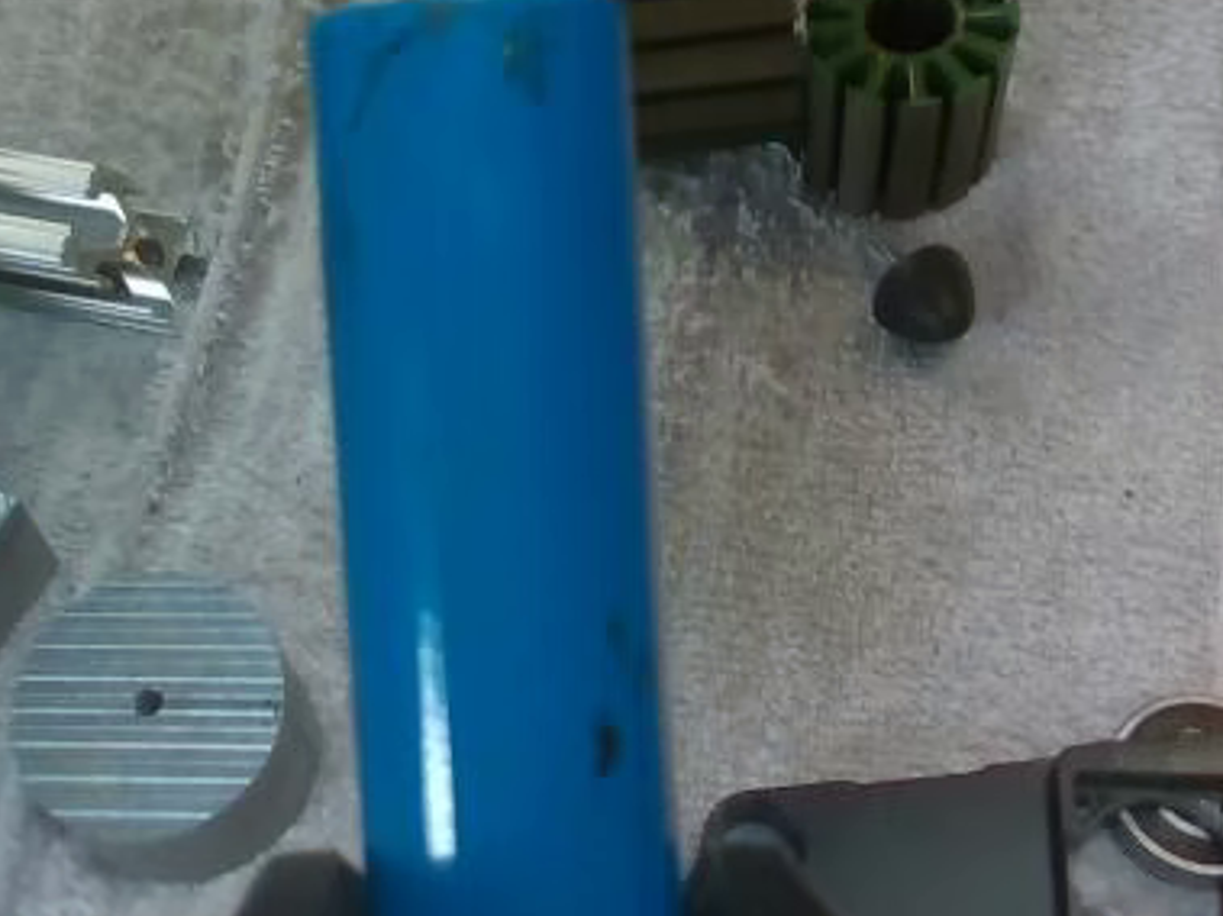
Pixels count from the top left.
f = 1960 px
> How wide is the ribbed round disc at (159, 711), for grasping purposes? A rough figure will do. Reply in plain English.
5 centimetres, roughly.
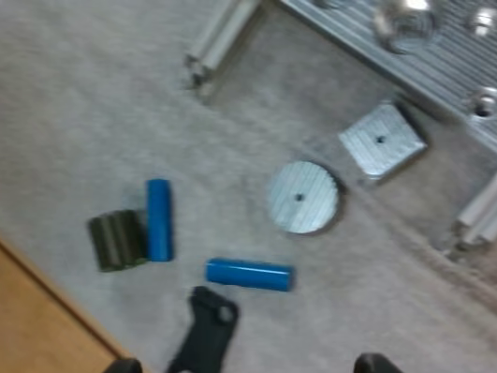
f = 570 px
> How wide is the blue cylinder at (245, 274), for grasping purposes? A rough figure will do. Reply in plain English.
2 centimetres, roughly.
